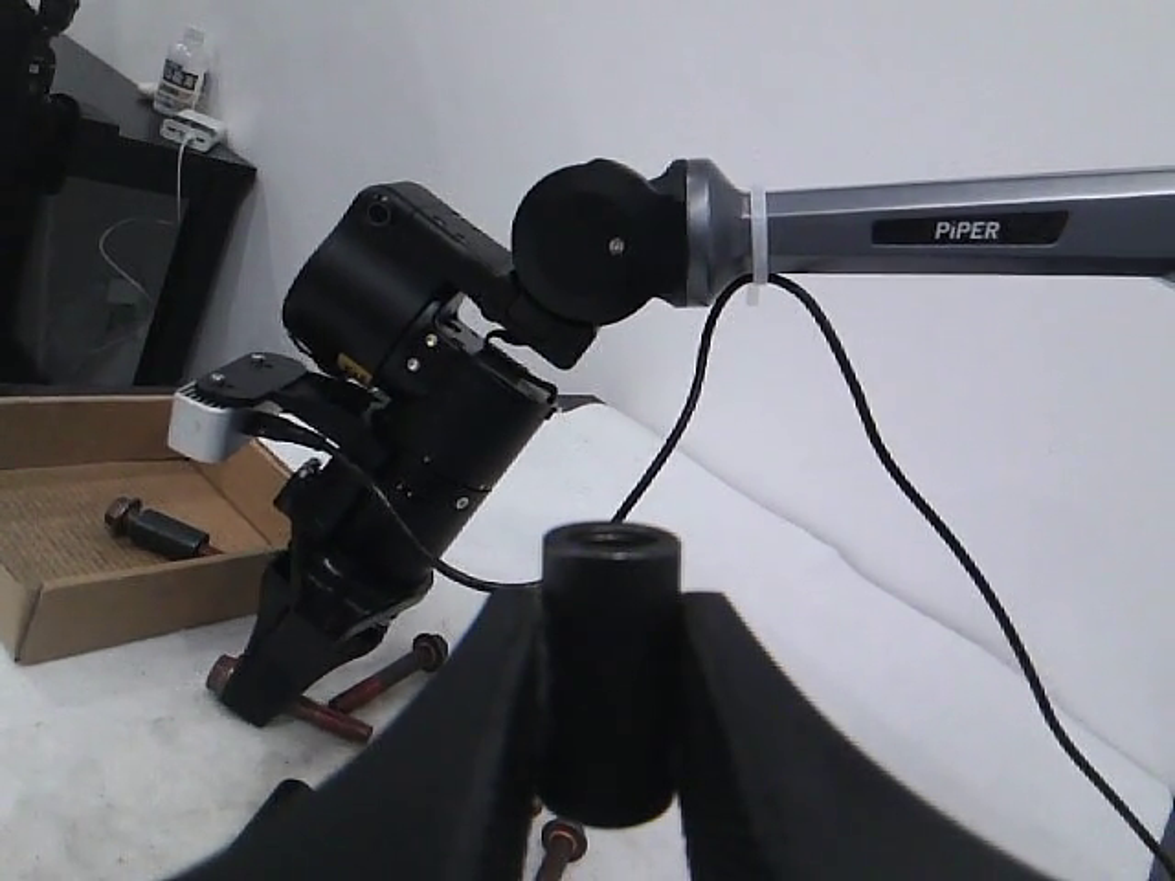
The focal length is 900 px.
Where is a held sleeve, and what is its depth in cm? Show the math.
Position in the image: (610, 670)
Opposite edges: (613, 524), (613, 828)
Span in pixels = 828 - 524 = 304 px
Physical span ~ 3.4 cm
Distance = focal length * physical span / span in pixels = 900 * 3.4 / 304 = 10.1 cm
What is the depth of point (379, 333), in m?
0.34
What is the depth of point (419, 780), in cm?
7.3
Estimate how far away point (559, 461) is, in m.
0.80
